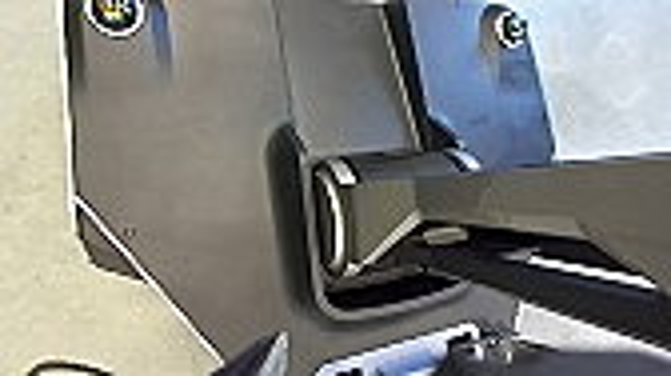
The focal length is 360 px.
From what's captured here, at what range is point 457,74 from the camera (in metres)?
0.530

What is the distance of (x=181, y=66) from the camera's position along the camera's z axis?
0.398 meters

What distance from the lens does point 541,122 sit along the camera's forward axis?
0.572m

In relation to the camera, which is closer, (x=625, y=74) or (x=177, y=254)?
(x=177, y=254)

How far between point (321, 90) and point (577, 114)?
0.905m

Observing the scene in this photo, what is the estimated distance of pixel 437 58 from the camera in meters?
0.522

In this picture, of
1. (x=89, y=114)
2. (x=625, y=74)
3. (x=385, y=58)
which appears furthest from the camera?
(x=625, y=74)

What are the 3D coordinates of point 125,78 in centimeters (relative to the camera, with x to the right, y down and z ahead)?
(-21.9, -11.5, 37.8)

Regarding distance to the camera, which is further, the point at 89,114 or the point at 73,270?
the point at 73,270

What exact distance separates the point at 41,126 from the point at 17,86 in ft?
0.234

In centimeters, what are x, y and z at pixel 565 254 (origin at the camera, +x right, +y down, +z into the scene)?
(14.5, 4.2, 22.8)

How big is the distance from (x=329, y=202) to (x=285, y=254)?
8.8 centimetres

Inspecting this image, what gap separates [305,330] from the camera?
0.390 meters

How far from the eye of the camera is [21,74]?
59.3 centimetres

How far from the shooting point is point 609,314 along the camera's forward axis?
0.525 feet

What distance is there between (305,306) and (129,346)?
0.420 metres

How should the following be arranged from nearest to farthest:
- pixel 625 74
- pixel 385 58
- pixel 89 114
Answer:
pixel 89 114 → pixel 385 58 → pixel 625 74

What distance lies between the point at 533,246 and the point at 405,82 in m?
0.342

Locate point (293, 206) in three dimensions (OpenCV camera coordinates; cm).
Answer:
(-4.6, 2.0, 40.2)

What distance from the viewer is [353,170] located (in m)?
0.356

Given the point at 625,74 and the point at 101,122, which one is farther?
the point at 625,74

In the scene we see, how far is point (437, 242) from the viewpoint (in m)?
0.285

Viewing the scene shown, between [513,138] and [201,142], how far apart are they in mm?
443
